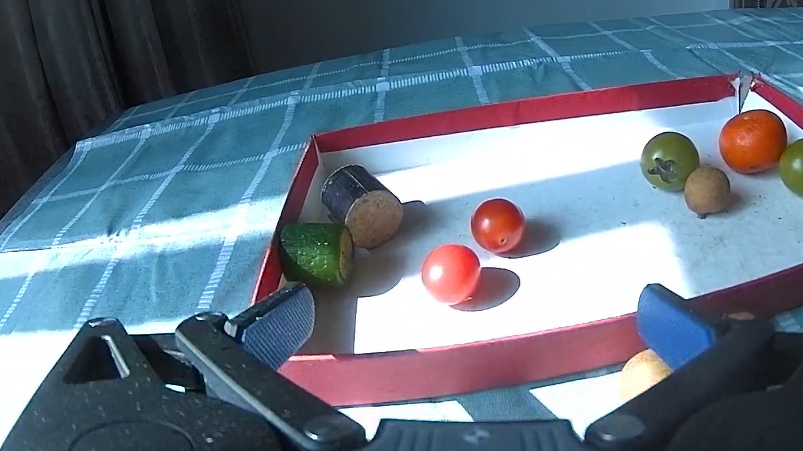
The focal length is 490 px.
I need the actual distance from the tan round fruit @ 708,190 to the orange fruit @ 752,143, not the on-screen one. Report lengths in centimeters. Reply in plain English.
The real-world distance between the tan round fruit @ 708,190 and the orange fruit @ 752,143 is approximately 5 centimeters.
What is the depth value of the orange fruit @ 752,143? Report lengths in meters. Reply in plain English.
The distance from the camera to the orange fruit @ 752,143 is 0.26 meters.
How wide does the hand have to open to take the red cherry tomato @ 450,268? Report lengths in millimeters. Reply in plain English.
The span of the red cherry tomato @ 450,268 from edge to edge is 25 millimeters.
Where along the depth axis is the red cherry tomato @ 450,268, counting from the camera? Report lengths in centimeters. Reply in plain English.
The camera sees the red cherry tomato @ 450,268 at a depth of 21 centimeters.
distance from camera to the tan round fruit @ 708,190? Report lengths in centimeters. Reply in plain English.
The distance from the camera to the tan round fruit @ 708,190 is 24 centimeters.
